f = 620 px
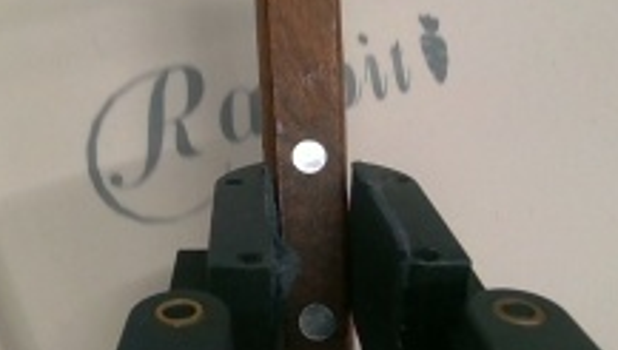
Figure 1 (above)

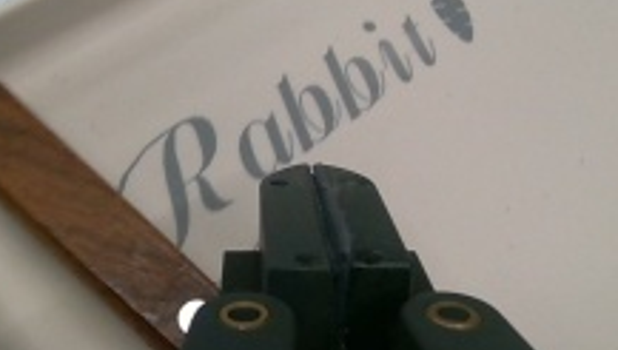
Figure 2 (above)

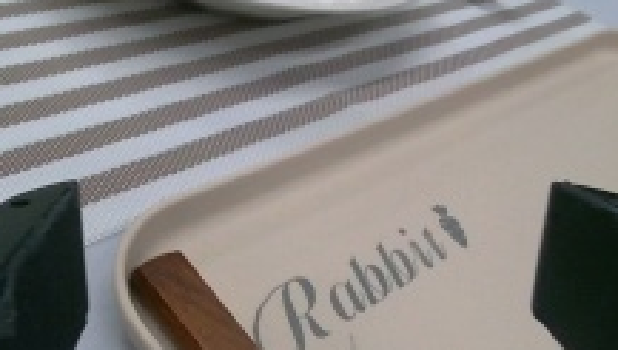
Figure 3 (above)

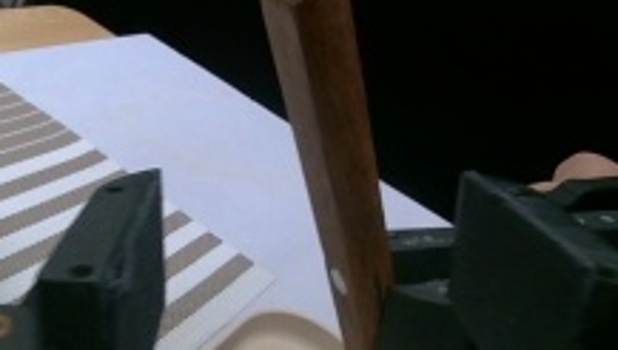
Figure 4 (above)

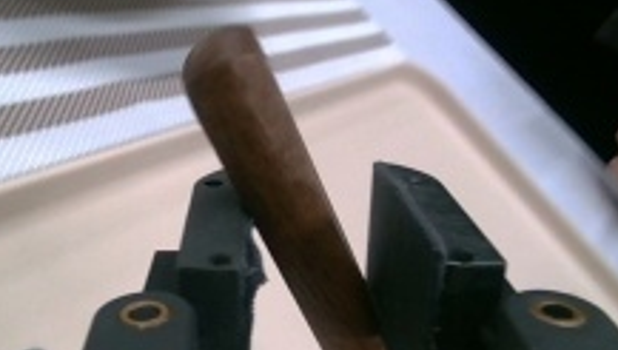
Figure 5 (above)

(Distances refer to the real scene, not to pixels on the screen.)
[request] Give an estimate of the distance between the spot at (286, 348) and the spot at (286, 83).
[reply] 152mm
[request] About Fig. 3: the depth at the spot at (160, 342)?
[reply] 149mm
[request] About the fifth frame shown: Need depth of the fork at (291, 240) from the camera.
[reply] 96mm
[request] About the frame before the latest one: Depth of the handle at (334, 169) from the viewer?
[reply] 112mm
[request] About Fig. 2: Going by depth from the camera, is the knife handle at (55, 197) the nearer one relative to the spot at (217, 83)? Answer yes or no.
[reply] yes
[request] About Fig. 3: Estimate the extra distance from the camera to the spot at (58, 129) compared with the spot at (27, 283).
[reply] 139mm
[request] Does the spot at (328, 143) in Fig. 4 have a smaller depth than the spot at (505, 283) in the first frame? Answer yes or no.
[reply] yes
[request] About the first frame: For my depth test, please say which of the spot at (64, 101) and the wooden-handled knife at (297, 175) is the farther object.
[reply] the spot at (64, 101)
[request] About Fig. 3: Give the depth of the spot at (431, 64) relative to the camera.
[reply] 330mm
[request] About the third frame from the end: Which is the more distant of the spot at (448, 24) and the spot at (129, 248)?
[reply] the spot at (448, 24)
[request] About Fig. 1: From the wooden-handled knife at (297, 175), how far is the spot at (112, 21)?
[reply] 64mm
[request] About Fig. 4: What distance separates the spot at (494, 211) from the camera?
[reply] 95mm
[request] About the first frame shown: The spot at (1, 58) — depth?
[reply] 118mm
